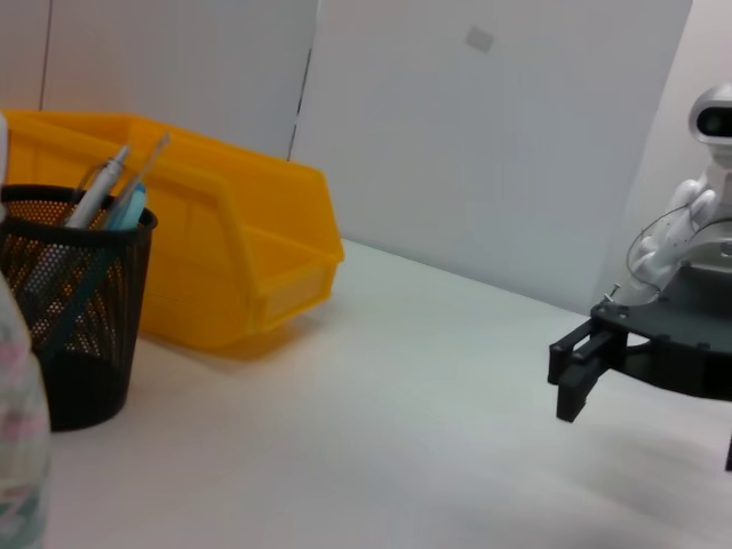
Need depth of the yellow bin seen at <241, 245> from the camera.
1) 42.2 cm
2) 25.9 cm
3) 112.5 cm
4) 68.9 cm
1) 42.2 cm
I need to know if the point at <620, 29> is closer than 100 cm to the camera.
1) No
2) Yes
2) Yes
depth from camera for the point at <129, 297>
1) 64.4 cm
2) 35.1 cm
2) 35.1 cm
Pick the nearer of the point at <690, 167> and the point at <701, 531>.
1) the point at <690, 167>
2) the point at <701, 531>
2) the point at <701, 531>
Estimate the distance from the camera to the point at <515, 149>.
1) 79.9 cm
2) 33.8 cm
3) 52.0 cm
1) 79.9 cm
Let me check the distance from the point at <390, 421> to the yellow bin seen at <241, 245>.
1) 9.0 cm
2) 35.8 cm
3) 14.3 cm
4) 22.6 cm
3) 14.3 cm
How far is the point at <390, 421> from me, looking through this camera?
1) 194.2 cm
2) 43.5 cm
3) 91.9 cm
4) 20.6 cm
2) 43.5 cm
